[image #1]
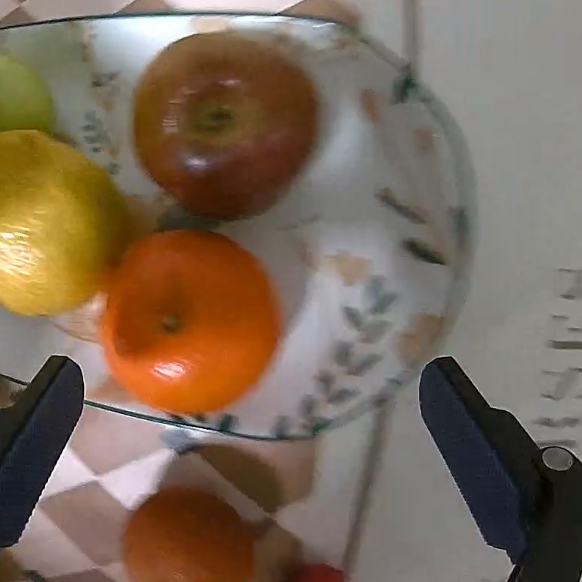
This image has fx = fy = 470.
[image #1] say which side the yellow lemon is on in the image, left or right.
left
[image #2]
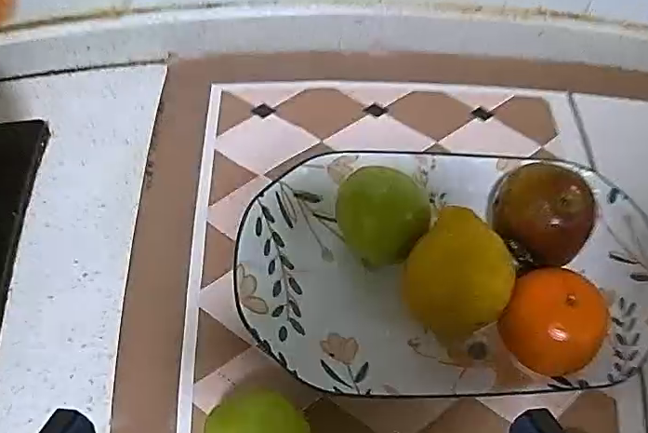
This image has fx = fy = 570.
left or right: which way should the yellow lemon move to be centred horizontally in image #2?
left
